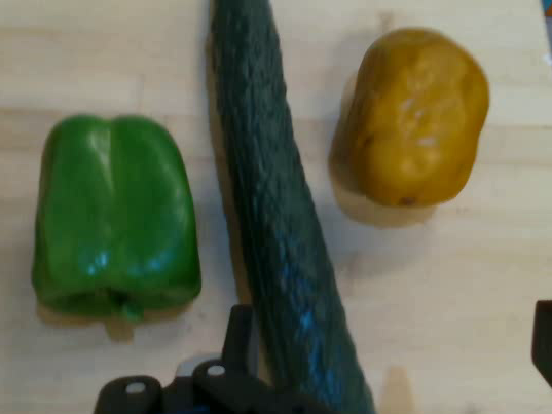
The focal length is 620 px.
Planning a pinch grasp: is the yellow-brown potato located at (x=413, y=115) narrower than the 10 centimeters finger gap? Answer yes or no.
yes
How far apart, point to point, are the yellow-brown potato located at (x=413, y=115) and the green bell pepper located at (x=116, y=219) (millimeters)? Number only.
134
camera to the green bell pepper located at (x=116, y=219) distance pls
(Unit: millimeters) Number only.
236
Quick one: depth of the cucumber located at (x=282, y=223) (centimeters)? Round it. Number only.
26
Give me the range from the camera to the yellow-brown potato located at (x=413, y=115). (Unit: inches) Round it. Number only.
11
